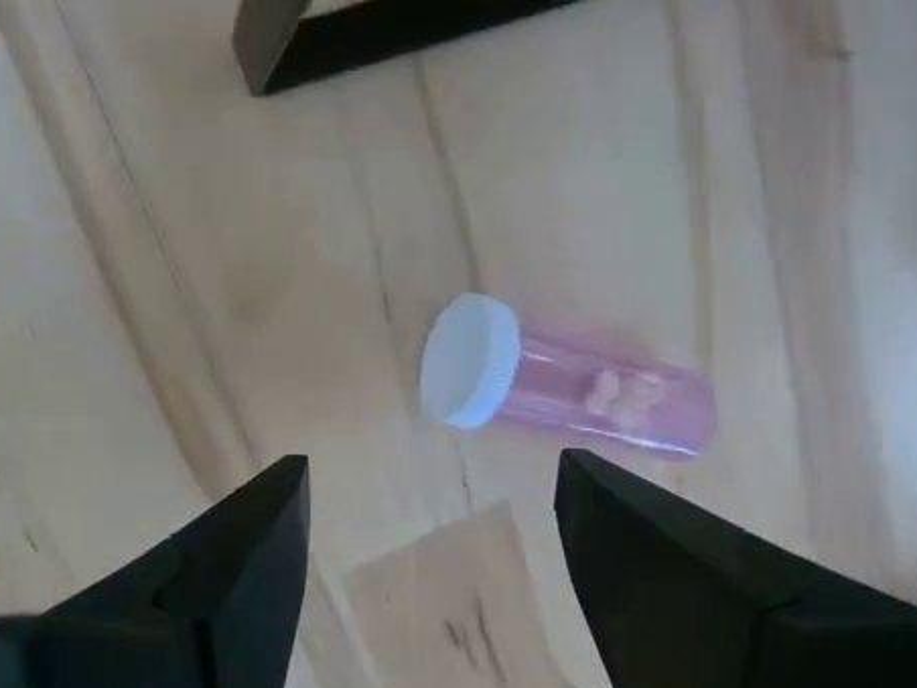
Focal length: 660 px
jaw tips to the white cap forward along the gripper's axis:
4.2 cm.
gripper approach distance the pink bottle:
4.7 cm.
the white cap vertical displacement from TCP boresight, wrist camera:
Up: 1.0 cm.
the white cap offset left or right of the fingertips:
Right: 1.2 cm.
